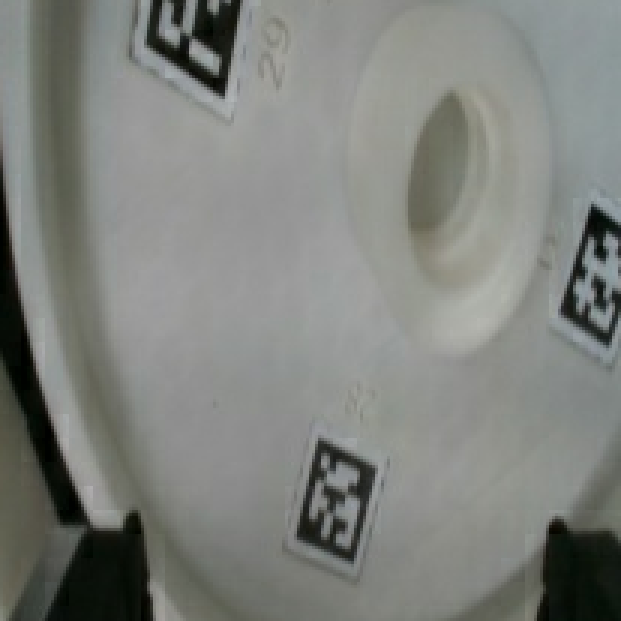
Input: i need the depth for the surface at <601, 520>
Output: Maybe 0.16 m.
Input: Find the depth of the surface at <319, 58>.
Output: 0.12 m or so.
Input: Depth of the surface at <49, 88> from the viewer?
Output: 0.11 m, roughly.
